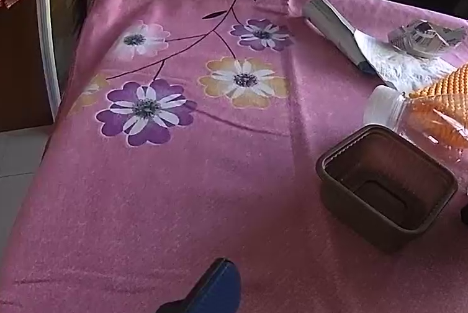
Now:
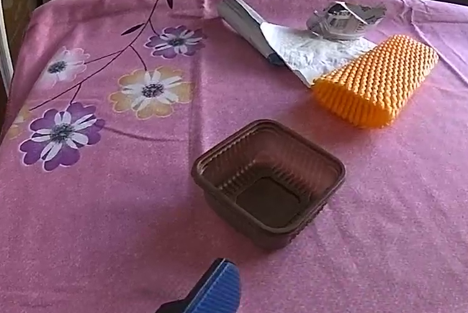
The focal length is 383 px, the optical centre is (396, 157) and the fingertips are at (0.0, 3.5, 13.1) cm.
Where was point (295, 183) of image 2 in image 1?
[404, 190]
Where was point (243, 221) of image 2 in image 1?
[368, 222]
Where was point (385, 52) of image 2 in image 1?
out of view
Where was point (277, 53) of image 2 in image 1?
[369, 62]
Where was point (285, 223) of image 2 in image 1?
[415, 226]
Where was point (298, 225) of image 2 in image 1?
[423, 230]
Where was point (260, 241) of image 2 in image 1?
[380, 243]
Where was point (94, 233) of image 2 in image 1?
[194, 220]
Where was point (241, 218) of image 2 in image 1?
[370, 218]
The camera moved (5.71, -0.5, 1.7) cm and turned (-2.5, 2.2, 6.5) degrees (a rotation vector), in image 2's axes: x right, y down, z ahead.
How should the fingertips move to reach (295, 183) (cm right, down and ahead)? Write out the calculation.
Same point in image 1: (404, 190)
Lens distortion: small
Without the rotation = (404, 190) rotated by (2.5, -2.2, -6.5) degrees = (392, 173)
Shift in x = 392 - 295 = 97 px
Pixels from centre = 392 - 396 = -4 px
Depth = (focal length · move right - pixels from centre · move ahead) / shift = (383 · 5.71 - (-4) · 1.7) / 97 = (2186.93 - (-6.8)) / 97 = 2193.73 / 97 = 22.6 cm
Right of the camera = (x - centre x) · depth / focal length = (295 - 396) · 22.6 / 383 = -6.0 cm
Down from the camera = (y - centre y) · depth / focal length = (183 - 157) · 22.6 / 383 = 1.5 cm
Offset = (right, down, depth) - fingertips = (-6.0, 1.5, 22.6) - (0.0, 3.5, 13.1) = (-6.0, -2.0, 9.5) cm
Would the fingertips close on that exact spot? no
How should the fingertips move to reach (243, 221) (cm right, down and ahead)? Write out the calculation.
Same point in image 1: (368, 222)
Lens distortion: too large to triangulate
Depth by eye ≈ 17.8 cm
Right of the camera ≈ -7.6 cm
Down from the camera ≈ 3.2 cm
Offset = (right, down, depth) - fingertips = (-7.6, 3.2, 17.8) - (0.0, 3.5, 13.1) = (-7.6, -0.3, 4.7) cm
Would the fingertips close on that exact spot? no
